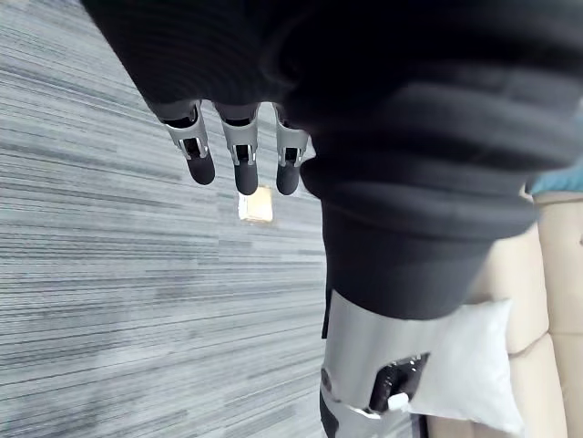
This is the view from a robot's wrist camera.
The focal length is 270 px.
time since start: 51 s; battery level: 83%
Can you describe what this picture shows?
A black and silver robot hand and arm reach over a grey striped floor with a small pale item on it, next to a beige seat with a white cushion.
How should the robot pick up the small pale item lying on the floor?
Lower the hand slowly over it and close the fingers gently around its sides.
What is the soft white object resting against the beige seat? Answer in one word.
Cushion
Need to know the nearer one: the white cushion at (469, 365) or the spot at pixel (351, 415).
the spot at pixel (351, 415)
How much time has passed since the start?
51 seconds have passed since the start.
